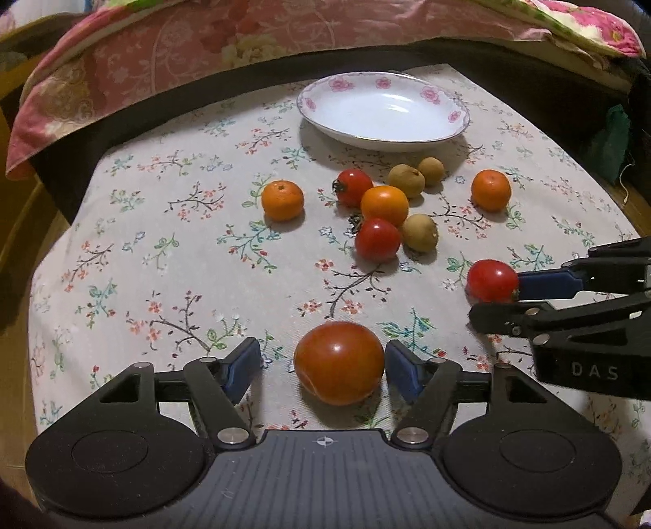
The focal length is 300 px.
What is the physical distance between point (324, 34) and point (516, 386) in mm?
432

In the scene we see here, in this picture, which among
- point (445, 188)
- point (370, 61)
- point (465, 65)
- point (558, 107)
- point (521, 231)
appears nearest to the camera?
point (521, 231)

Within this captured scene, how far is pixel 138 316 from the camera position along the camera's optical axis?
176 millimetres

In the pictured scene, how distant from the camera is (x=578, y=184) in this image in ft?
0.805

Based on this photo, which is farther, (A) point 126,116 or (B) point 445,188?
(A) point 126,116

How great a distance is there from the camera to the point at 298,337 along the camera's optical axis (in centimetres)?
17.0

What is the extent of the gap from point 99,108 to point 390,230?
388 millimetres

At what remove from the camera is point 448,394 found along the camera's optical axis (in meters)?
0.078

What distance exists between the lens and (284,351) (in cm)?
16.5

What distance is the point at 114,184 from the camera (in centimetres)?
26.2

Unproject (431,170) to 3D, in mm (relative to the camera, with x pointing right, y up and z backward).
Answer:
(87, 86, -229)

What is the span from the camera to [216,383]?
0.086 meters

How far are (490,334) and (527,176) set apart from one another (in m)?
0.189

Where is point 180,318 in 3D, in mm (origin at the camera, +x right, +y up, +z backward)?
(-92, -27, -176)

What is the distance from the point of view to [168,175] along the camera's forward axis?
26.2cm

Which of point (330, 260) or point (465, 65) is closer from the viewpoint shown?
point (330, 260)

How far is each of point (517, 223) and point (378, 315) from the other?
0.497ft

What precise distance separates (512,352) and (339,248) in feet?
0.437

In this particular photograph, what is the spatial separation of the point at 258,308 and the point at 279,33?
1.152ft

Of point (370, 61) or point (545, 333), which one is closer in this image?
point (545, 333)

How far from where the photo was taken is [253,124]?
31.1 cm

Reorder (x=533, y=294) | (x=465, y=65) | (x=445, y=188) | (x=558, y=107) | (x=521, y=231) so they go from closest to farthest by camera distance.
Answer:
1. (x=533, y=294)
2. (x=521, y=231)
3. (x=445, y=188)
4. (x=465, y=65)
5. (x=558, y=107)

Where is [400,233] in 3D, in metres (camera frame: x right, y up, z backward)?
(0.052, 0.029, -0.206)
